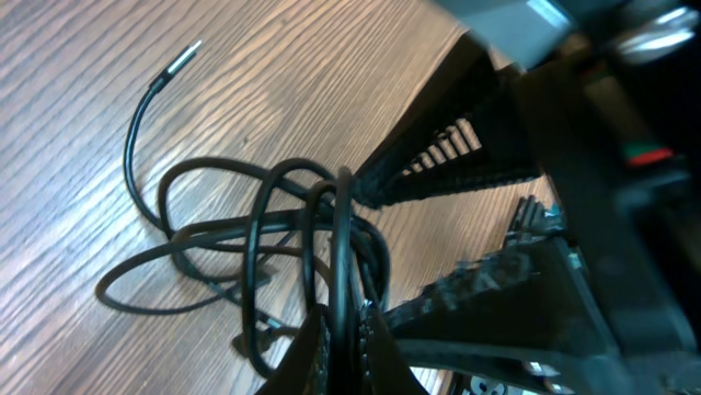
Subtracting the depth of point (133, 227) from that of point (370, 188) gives -11.1 cm.
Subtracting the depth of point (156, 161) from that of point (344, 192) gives -17.1 cm.
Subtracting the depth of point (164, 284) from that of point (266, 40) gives 7.8 cm.
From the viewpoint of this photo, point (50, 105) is 25.3 cm away.
